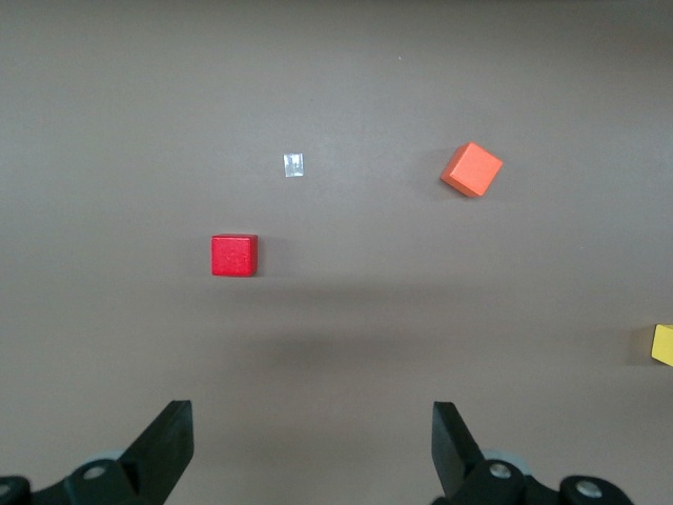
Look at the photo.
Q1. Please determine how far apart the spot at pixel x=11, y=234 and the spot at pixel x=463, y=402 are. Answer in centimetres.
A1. 66.7

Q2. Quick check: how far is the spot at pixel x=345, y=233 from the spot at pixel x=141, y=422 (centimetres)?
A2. 39.8

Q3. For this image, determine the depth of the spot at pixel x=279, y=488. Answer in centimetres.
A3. 59.7

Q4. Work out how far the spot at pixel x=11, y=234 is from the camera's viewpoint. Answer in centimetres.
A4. 54.4

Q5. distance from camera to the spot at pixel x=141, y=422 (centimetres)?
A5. 58.0

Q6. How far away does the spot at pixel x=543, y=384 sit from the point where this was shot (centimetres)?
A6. 58.6

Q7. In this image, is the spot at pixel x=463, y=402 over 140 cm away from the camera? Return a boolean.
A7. False

